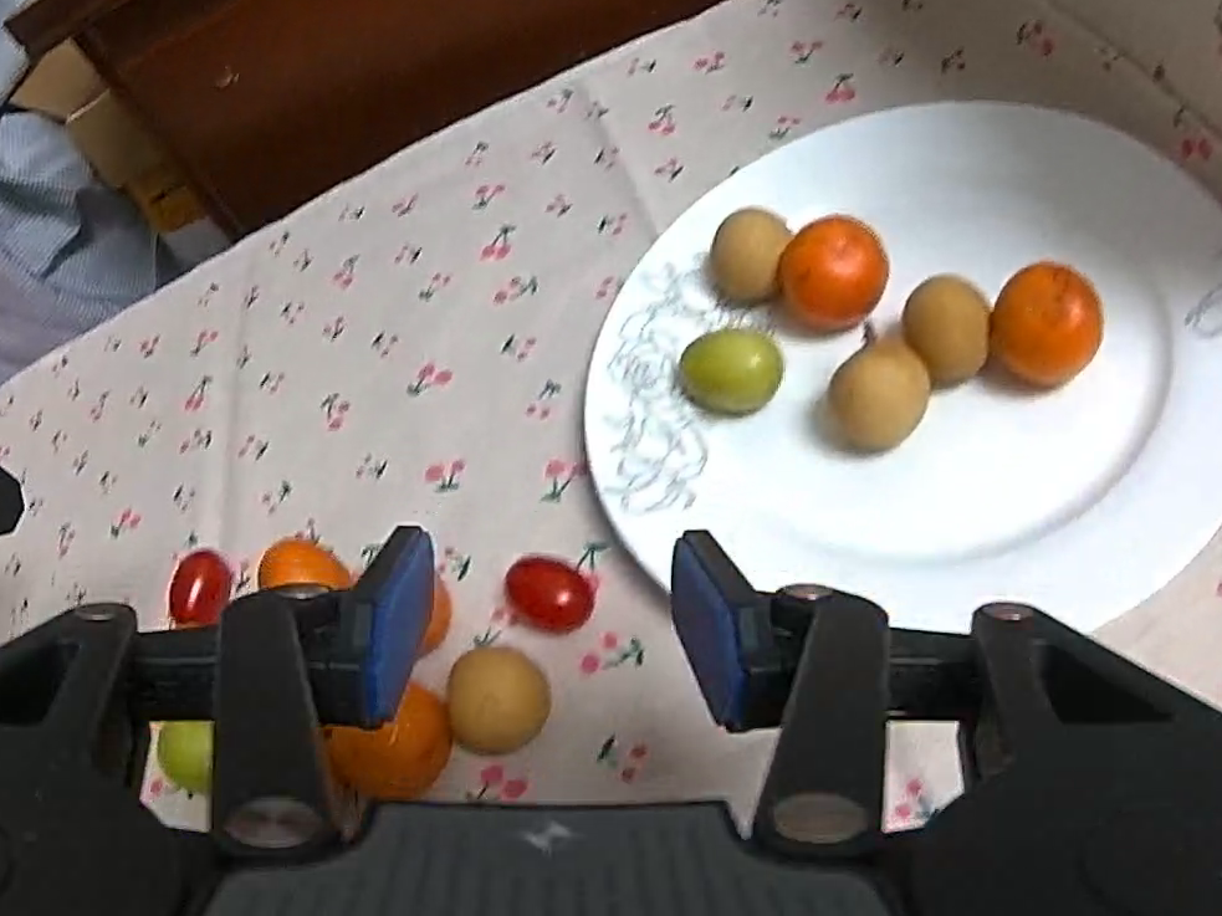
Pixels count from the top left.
If a printed copy of the photo were rotated by 180 degrees twice, where would the tan round fruit at [946, 318] be, left or right?
right

Moving from the tan round fruit at [946, 318] to the green fruit at [732, 368], does the horizontal pixel coordinate increase?
no

